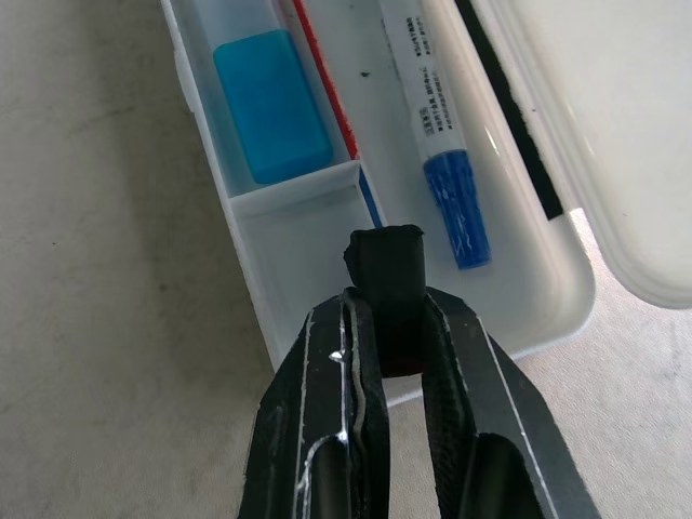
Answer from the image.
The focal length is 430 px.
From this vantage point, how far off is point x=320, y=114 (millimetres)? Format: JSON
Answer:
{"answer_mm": 131}
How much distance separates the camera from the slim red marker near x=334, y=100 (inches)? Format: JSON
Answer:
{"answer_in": 5.0}
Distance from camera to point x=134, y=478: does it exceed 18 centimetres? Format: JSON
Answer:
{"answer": false}
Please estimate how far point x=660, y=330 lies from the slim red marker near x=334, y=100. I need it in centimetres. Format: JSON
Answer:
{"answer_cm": 11.9}
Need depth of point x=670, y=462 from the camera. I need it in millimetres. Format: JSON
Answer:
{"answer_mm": 120}
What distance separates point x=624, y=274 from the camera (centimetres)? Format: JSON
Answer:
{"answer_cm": 11.0}
